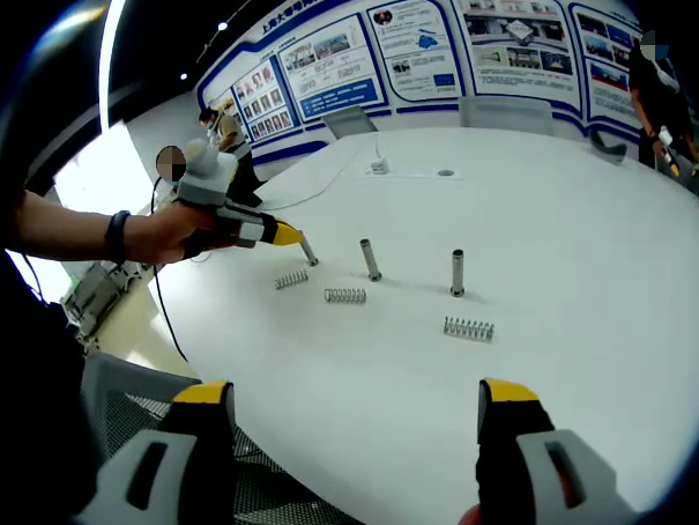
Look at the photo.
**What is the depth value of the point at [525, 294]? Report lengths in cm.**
21.9 cm, roughly.

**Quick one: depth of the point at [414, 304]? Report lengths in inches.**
I'd say 10.3 in.

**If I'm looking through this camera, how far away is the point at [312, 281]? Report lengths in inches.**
I'd say 13.5 in.

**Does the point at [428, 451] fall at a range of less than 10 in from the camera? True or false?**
true

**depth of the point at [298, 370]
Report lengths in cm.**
That's 23.6 cm.

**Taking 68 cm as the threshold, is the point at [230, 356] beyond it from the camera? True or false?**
false

